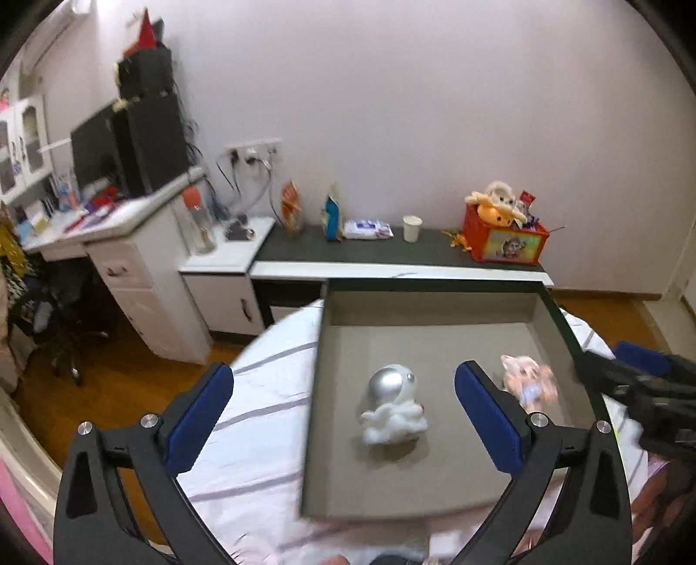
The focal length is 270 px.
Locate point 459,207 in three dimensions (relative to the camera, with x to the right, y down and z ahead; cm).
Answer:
(51.2, -34.1, 105.1)

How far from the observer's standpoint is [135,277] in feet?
2.355

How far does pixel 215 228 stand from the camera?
1.096m

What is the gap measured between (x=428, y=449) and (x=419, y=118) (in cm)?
102.9

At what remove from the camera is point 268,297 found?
3.205 feet

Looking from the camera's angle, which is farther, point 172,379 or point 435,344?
point 172,379

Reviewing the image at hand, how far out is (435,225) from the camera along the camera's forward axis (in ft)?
3.673

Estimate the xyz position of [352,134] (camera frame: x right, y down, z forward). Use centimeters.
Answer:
(4.1, -57.8, 90.5)

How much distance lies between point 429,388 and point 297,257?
79.4 centimetres

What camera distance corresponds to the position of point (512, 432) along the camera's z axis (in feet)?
0.198

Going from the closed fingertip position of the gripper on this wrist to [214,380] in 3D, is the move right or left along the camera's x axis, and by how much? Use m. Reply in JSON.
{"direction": "left", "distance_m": 0.049}

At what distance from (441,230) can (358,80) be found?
2.360ft

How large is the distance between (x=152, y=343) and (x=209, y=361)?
296mm

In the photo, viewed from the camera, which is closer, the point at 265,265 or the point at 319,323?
the point at 319,323

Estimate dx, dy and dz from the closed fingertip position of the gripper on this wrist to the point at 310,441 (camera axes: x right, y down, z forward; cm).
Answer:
(-2.2, 7.8, 3.9)

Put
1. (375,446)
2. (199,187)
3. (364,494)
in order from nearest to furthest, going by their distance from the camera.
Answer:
(364,494)
(375,446)
(199,187)

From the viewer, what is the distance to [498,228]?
2.742 ft

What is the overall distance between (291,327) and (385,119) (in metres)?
0.895

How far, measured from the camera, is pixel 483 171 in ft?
3.065

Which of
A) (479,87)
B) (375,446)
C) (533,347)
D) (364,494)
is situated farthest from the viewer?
(479,87)

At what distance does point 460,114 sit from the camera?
800mm

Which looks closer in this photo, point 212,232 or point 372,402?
point 372,402

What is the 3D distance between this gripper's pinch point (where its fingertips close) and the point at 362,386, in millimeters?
134

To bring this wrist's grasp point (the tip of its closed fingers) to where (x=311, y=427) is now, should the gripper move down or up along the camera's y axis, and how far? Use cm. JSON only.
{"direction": "down", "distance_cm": 7.0}

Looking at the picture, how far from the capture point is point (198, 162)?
981 mm

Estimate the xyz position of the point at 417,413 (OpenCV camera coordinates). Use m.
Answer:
(0.057, 0.097, 0.180)

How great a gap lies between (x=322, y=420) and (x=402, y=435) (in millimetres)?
71
